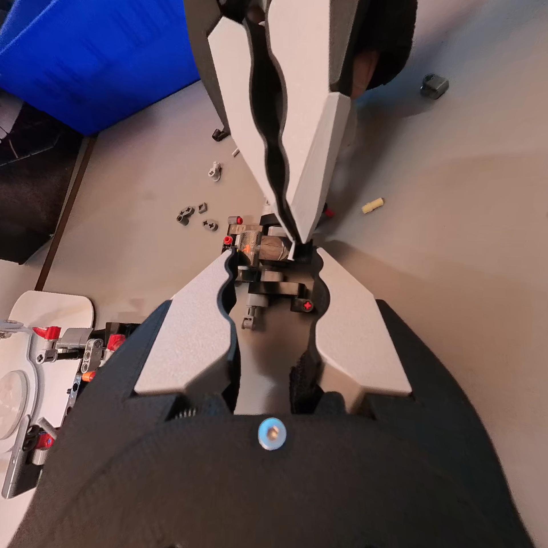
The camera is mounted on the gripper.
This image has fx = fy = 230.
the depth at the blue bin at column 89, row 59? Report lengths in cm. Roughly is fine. 24
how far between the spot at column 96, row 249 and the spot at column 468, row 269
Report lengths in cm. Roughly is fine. 33
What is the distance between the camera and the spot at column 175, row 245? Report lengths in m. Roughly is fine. 0.21
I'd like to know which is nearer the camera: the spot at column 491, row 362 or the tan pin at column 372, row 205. spot at column 491, row 362
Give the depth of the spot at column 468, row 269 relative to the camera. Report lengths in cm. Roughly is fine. 12
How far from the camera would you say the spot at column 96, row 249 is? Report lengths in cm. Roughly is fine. 26
